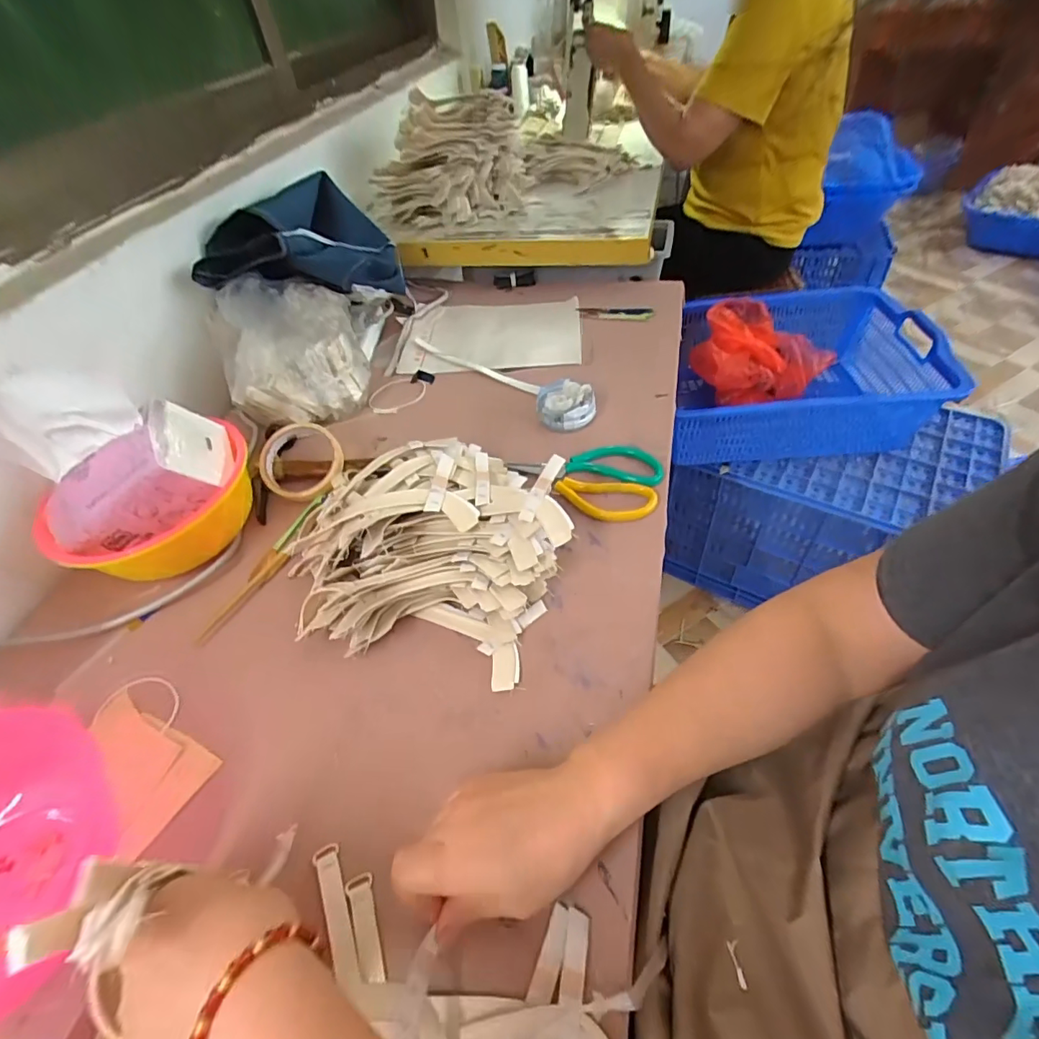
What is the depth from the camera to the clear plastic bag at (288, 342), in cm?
64.3
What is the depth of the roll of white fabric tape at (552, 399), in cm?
70.2
